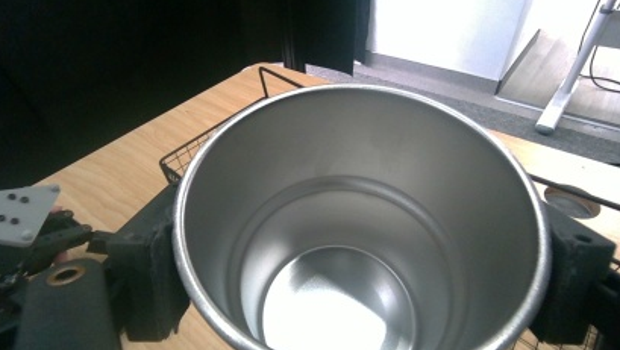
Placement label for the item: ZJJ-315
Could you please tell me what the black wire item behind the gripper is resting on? The black wire basket is on the wooden table.
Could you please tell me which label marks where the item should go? The item should go to the place labelled ZJJ-315.
Find the real distance, not the image one, between pixel (493, 299) and the cup at (361, 181). Round it. 2 inches
Please report the distance between the lens and pixel (85, 56). Round it. 40 inches
What distance is pixel (220, 12) from the camera at? Round it. 52 inches
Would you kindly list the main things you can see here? Metal cup, black gripper fingers, wire basket, wooden tabletop.
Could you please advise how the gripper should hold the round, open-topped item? Please grip it gently but firmly from both sides and keep it upright so it doesn't slip or tip.
